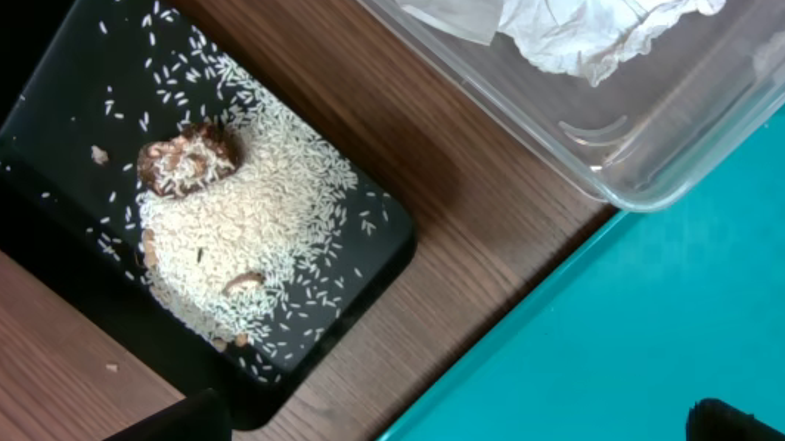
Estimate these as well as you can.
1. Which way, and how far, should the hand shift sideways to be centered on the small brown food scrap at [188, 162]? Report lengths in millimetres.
left 161 mm
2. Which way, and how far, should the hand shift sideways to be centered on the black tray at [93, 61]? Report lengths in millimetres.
left 233 mm
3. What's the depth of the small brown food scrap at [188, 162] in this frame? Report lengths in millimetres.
approx. 283 mm
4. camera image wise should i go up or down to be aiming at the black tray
up
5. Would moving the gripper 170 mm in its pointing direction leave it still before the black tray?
yes
